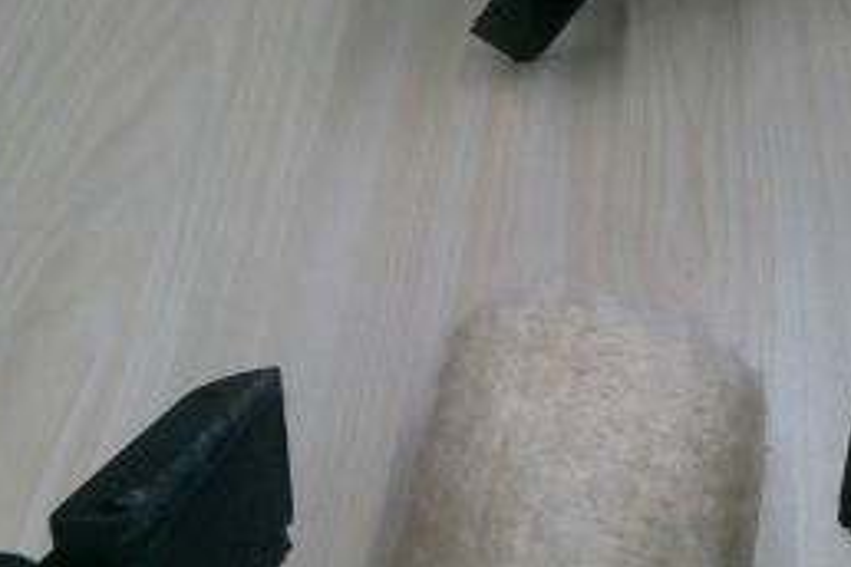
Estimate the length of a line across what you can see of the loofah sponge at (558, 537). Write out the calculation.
Real size ≈ 5.6 cm
Edge pixels: (405, 526), (750, 551)
Size in pixels = √((750 − 405)² + (551 − 526)²) = 346 px
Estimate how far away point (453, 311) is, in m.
0.195
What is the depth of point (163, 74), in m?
0.244
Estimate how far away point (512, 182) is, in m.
0.216
